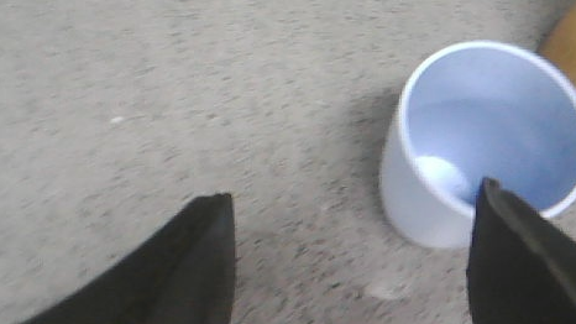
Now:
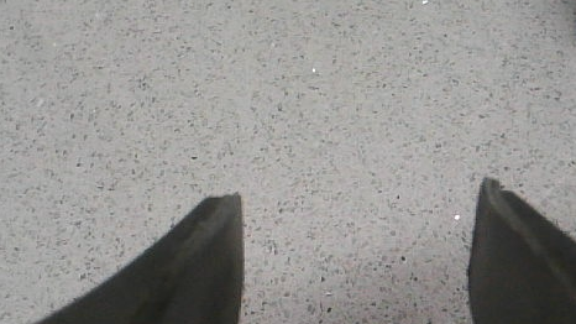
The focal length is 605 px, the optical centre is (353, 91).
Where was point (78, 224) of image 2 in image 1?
out of view
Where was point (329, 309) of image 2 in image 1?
out of view
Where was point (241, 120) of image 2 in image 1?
out of view
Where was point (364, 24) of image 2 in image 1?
[117, 212]
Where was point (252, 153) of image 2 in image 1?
out of view
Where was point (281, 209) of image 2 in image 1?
out of view
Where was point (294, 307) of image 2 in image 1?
out of view
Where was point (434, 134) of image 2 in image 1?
out of view
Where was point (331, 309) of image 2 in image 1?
out of view
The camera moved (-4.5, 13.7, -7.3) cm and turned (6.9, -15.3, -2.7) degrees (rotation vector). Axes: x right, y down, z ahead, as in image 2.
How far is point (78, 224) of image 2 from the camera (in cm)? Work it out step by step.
Same point in image 1: out of view, so can't triangulate
Depth: about 32.3 cm
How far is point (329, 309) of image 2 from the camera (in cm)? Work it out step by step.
Same point in image 1: out of view, so can't triangulate
Depth: about 29.2 cm
